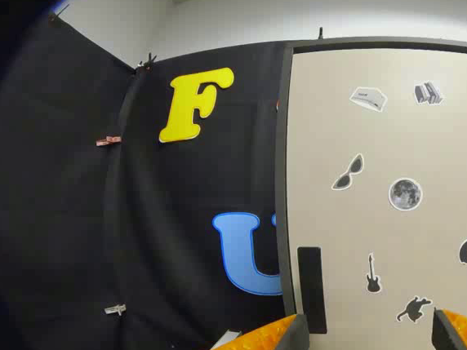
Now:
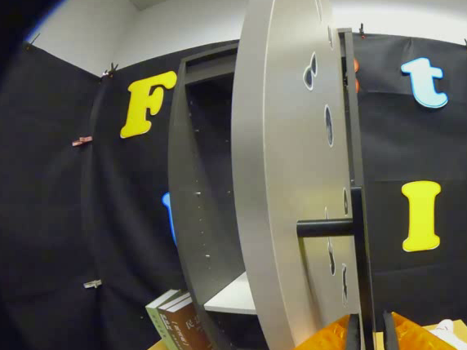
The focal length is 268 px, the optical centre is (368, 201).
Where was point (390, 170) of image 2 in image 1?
hidden
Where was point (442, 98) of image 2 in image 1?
out of view
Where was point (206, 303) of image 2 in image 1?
hidden
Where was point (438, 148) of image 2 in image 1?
out of view
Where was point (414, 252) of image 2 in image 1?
out of view
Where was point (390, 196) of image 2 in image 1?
hidden
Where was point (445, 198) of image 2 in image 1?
out of view
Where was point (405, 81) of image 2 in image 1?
out of view
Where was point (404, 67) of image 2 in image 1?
out of view
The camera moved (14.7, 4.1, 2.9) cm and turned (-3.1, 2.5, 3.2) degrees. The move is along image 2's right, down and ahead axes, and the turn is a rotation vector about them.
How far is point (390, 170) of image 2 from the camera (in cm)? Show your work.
Match in image 1: hidden, so can't triangulate
Depth by eye ≈ 104.4 cm
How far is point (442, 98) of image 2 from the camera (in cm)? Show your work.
Match in image 1: out of view, so can't triangulate
Depth by eye ≈ 106.0 cm
